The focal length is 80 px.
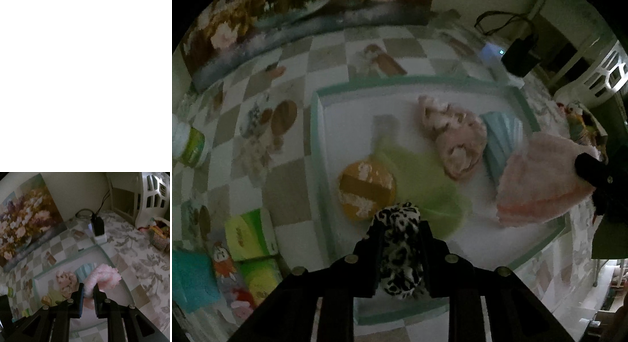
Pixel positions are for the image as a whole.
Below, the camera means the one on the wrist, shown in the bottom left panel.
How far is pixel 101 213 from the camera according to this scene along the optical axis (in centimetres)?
45.5

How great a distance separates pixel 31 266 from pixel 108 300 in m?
0.41

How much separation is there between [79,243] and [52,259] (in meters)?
0.14

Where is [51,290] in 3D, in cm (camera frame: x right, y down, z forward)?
(-11.9, 11.5, 24.7)

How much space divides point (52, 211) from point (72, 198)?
0.15 metres

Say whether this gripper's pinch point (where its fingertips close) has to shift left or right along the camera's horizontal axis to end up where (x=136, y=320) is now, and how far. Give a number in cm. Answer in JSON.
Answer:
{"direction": "right", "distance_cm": 3.7}

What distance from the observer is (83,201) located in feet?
1.36

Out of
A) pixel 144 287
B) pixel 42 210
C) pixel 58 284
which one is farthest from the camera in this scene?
pixel 42 210

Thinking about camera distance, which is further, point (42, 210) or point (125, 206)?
point (125, 206)

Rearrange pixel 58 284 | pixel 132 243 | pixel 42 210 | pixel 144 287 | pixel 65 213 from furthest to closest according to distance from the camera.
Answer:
pixel 65 213 > pixel 42 210 > pixel 132 243 > pixel 58 284 > pixel 144 287

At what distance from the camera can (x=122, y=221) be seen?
1.225ft

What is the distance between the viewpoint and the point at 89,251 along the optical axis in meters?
0.29

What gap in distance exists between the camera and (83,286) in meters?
0.11

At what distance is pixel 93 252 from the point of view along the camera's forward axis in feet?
0.97

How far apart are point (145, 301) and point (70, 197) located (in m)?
0.59

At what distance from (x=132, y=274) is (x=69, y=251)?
0.25m

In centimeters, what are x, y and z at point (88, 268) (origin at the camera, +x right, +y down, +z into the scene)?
(1.2, 3.5, 24.0)

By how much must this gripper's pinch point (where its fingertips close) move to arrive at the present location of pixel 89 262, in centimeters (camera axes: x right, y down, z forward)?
(1.0, -2.8, 15.3)

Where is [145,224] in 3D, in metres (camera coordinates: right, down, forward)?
(0.312, -0.178, 0.308)

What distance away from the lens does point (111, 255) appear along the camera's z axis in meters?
0.28

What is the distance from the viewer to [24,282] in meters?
0.31

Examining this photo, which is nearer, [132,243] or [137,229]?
[132,243]

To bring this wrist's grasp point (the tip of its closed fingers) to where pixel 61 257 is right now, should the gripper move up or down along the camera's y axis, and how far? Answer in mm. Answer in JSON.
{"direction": "up", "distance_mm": 45}

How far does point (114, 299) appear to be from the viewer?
19.6 centimetres

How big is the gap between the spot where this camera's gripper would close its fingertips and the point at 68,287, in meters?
0.13

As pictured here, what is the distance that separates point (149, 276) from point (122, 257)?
0.12 metres

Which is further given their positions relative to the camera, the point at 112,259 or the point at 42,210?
the point at 42,210
